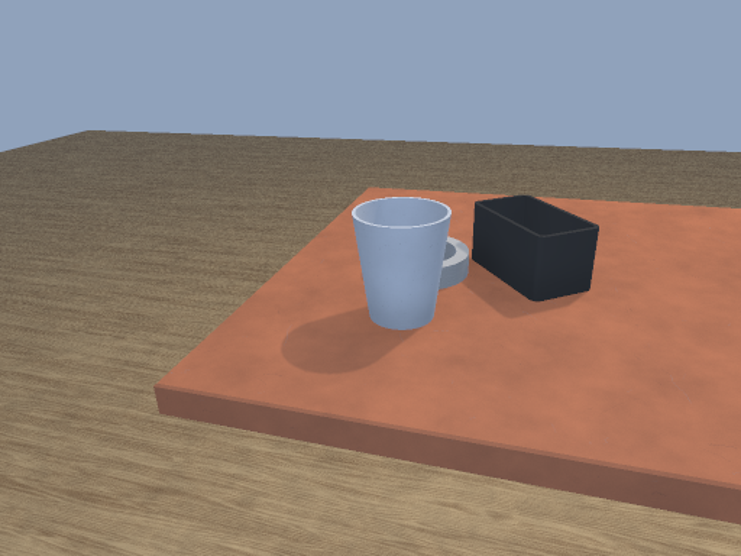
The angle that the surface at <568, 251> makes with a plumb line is 0 degrees.
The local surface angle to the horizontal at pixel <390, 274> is 83 degrees.
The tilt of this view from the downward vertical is 65 degrees.
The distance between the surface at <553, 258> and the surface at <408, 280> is 15.2 cm.
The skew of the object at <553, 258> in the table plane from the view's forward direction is 20 degrees.
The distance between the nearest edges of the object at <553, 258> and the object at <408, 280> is 8.6 cm.
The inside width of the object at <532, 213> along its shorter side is 6.2 cm.
